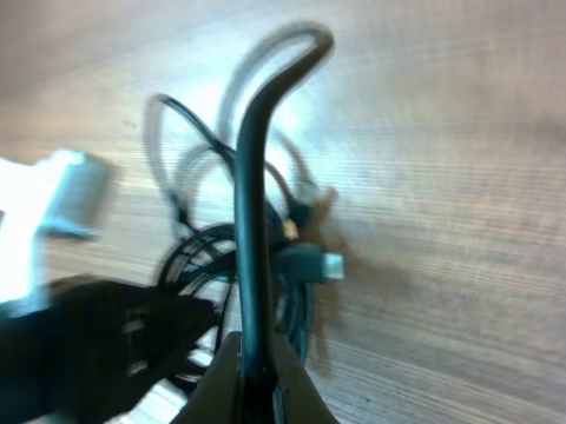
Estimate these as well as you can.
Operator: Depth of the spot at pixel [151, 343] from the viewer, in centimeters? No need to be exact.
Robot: approx. 20 centimeters
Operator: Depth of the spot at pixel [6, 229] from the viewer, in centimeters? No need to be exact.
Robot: approx. 49 centimeters
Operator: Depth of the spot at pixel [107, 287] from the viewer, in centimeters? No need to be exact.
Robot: approx. 18 centimeters
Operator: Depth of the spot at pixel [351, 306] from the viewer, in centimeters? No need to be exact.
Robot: approx. 25 centimeters
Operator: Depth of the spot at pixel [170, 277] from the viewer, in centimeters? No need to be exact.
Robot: approx. 24 centimeters
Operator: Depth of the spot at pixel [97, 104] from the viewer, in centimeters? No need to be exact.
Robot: approx. 40 centimeters
